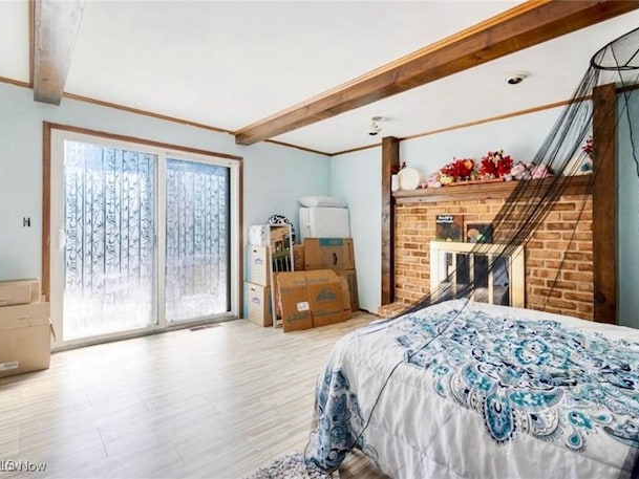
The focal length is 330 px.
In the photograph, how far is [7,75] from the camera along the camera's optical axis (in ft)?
9.20

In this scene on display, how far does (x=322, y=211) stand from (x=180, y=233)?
76.2 inches

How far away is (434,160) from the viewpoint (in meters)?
4.17

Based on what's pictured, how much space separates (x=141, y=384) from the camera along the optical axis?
8.52 feet

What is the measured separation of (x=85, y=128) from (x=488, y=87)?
12.5ft

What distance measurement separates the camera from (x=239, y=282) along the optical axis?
176 inches

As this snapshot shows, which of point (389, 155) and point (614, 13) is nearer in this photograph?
point (614, 13)

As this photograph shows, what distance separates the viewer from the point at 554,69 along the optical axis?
99.7 inches

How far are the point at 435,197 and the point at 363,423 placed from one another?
3.00 metres

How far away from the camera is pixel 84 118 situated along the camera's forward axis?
3.30 meters

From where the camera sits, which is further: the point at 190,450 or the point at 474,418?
the point at 190,450

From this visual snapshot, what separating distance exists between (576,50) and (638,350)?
1.93 metres

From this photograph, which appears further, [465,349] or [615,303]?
[615,303]

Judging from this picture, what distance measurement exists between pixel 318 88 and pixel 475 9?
140 cm

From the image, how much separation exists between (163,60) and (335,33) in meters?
1.30

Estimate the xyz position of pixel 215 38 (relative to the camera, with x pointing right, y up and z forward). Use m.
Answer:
(-0.67, 1.31, 2.16)

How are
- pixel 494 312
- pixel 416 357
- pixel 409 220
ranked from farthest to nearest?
pixel 409 220 > pixel 494 312 > pixel 416 357

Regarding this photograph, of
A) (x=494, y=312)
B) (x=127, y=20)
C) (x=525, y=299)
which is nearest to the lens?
(x=127, y=20)

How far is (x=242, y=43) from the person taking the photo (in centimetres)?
222

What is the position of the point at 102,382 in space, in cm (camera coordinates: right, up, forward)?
(-171, -112, 262)

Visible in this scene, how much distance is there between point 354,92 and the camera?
2807mm

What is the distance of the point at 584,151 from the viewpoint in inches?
101

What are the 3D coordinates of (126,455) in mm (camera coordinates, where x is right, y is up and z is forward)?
(-1035, -1159, 1786)
